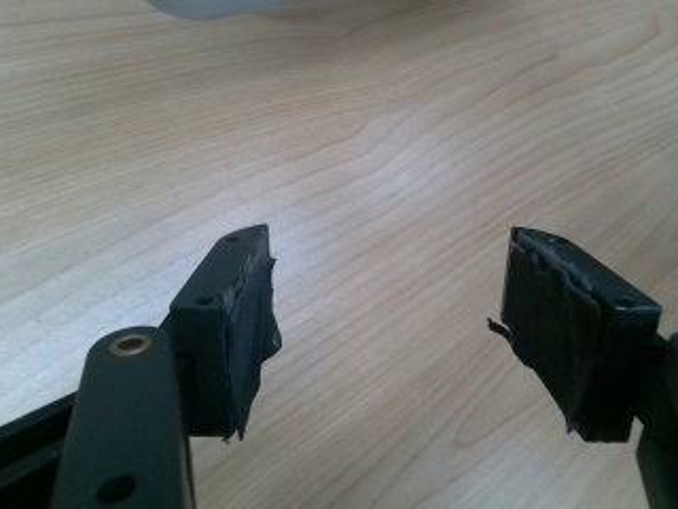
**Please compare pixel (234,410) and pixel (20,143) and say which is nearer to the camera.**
pixel (234,410)

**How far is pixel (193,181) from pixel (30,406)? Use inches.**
approx. 3.5 in

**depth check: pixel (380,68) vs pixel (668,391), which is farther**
pixel (380,68)

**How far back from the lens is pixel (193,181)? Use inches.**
approx. 6.8 in

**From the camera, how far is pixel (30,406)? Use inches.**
approx. 5.1 in

